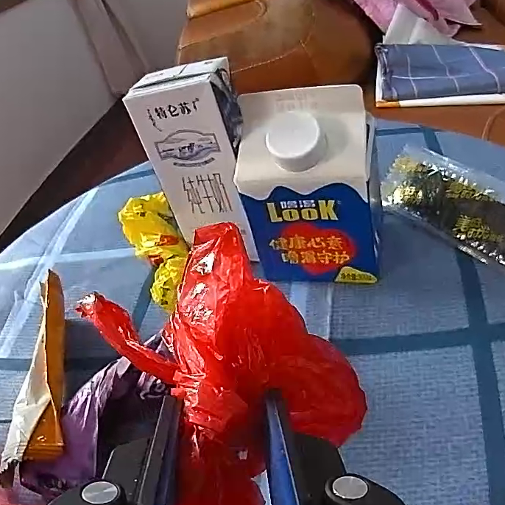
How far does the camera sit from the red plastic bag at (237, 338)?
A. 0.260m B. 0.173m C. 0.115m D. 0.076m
C
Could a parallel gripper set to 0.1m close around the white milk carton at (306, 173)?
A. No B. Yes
B
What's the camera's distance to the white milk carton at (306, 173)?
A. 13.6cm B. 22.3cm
B
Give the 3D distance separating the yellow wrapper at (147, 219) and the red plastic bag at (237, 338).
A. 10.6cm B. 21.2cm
B
